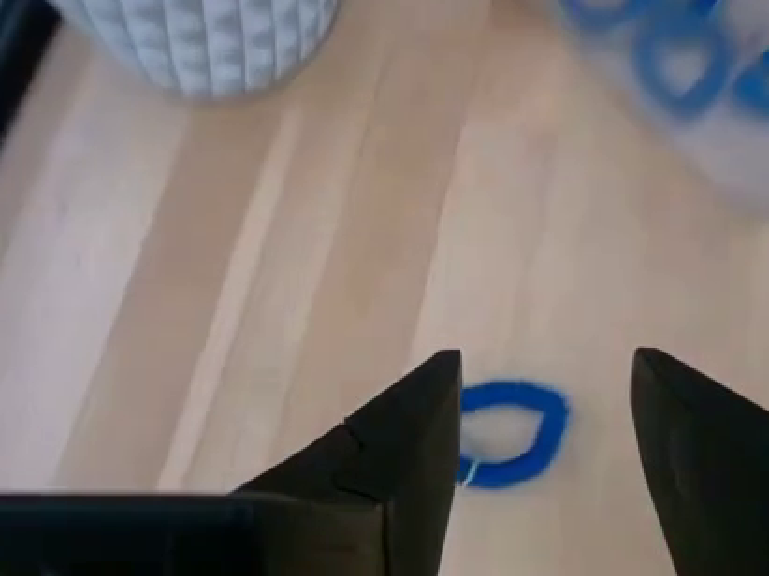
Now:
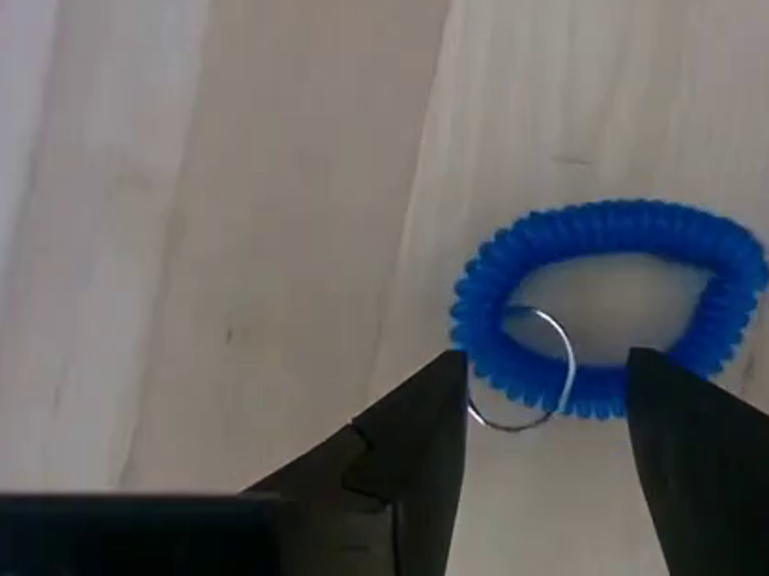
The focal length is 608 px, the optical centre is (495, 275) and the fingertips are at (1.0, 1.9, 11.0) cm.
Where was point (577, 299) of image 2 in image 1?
[485, 430]
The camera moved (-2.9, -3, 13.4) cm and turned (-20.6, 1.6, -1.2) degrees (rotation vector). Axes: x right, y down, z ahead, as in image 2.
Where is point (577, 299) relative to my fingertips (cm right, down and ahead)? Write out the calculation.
Match in image 1: (485, 430)
Lens distortion: small
With the camera's turn undone = (485, 430) rotated by (20.6, -1.6, 1.2) degrees = (467, 208)
Disparity in x = 467 - 577 = -110 px
Pixels from centre = 467 - 495 = -28 px
Depth = (focal length · move right - pixels from centre · move ahead) / disparity = (608 · (-2.9) - (-28) · 13.4) / (-110) = (-1763.2 - (-375.2)) / (-110) = -1388 / (-110) = 12.6 cm
Right of the camera = (x - centre x) · depth / focal length = (577 - 495) · 12.6 / 608 = 1.7 cm
Down from the camera = (y - centre y) · depth / focal length = (299 - 275) · 12.6 / 608 = 0.5 cm
From the fingertips = (right, down, depth) - fingertips = (1.7, 0.5, 12.6) - (1.0, 1.9, 11.0) = (0.7, -1.4, 1.6) cm
Would closing now pinch that exact spot? no
